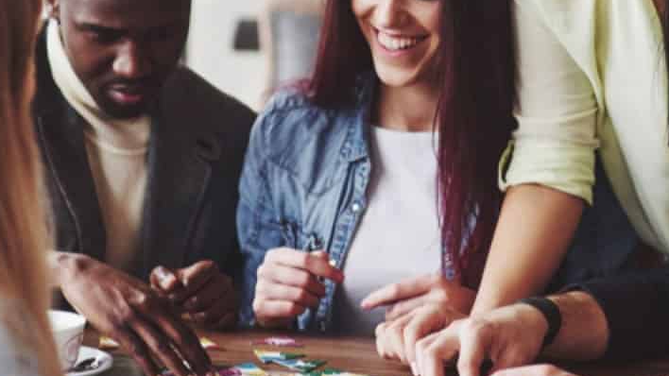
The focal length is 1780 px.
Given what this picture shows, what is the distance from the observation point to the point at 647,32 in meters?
2.63

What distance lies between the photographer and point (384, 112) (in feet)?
9.62

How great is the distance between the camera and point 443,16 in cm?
277

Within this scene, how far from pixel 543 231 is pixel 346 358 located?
0.42 m

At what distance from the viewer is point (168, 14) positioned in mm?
2742

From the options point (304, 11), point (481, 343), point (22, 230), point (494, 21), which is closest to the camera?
point (22, 230)

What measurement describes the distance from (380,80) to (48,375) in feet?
4.58

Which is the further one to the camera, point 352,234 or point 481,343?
point 352,234

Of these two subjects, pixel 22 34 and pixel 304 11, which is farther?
pixel 304 11

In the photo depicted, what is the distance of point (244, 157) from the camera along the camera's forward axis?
3.00 m

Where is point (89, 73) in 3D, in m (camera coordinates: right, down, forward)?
(-0.38, -0.18, 2.78)

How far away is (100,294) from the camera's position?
241 cm

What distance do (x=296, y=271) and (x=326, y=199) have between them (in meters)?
0.30

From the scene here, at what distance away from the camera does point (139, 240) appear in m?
2.90

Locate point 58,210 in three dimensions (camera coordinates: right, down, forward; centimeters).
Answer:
(-44, 3, 284)

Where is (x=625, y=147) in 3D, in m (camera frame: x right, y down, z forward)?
(0.45, -0.06, 2.73)

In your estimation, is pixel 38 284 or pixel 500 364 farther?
pixel 500 364

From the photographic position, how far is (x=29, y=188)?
1694 millimetres

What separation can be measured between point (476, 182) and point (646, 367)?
55 cm

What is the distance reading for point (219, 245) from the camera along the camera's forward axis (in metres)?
2.96

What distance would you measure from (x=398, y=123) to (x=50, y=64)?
1.87 ft

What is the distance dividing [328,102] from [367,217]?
8.0 inches

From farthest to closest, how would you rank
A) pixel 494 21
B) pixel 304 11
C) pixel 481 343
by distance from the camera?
pixel 304 11, pixel 494 21, pixel 481 343
